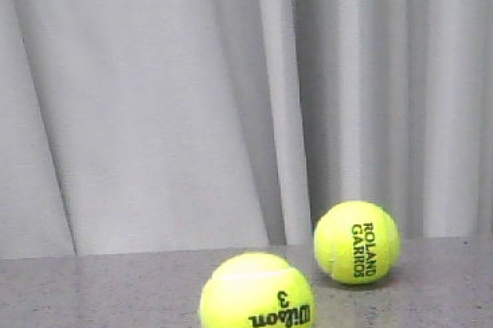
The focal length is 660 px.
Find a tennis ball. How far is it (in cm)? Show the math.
Location: (255, 312)
Endpoints: (199, 310), (313, 310)
Size in pixels = 313 - 199 = 114 px
Physical size ~ 6.7 cm
Distance from the camera = focal length * physical size / size in pixels = 660 * 6.7 / 114 = 38.8 cm
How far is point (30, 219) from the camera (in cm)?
67.3
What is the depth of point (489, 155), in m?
0.663
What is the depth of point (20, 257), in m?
0.689
